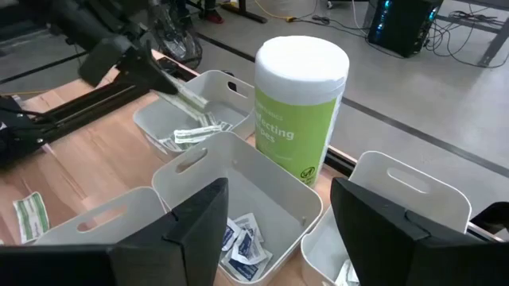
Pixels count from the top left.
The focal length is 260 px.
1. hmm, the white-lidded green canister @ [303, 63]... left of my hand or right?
Easy: right.
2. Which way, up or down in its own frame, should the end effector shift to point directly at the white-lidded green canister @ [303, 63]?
Move up.
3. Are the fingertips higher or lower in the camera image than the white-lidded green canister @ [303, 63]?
The fingertips are lower in the camera image.
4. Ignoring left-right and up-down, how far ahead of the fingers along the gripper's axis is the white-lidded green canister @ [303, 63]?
Looks like 19.3 centimeters.
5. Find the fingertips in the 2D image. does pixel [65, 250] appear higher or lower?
Pixel [65, 250] is lower in the 2D image.
